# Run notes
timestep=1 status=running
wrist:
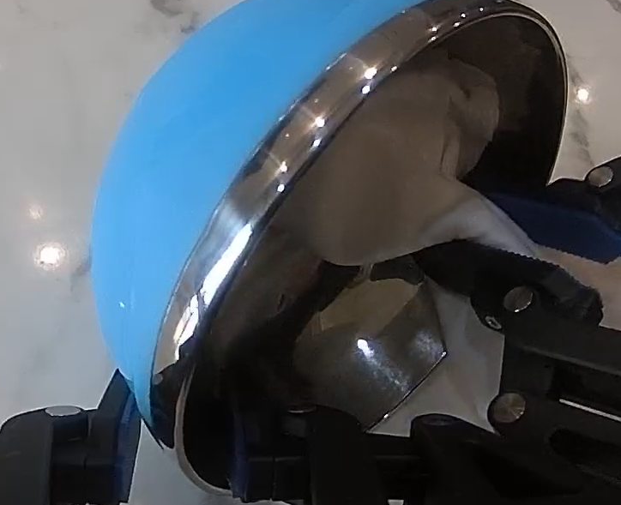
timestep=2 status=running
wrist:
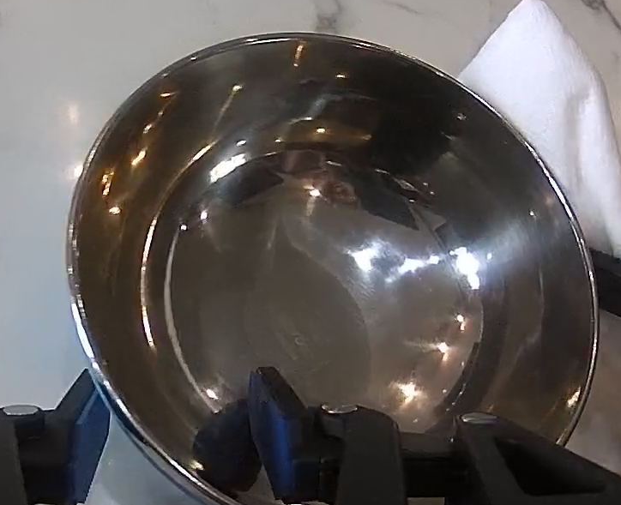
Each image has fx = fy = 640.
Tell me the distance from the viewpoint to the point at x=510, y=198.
17.5 centimeters.

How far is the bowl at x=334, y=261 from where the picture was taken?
18.2 centimeters.

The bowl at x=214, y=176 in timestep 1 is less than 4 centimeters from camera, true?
Nope.

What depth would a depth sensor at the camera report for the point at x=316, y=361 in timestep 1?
16.0 centimeters.

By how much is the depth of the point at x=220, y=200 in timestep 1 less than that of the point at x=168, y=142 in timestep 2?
6.0 centimeters.

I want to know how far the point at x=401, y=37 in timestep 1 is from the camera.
10.0 centimeters.

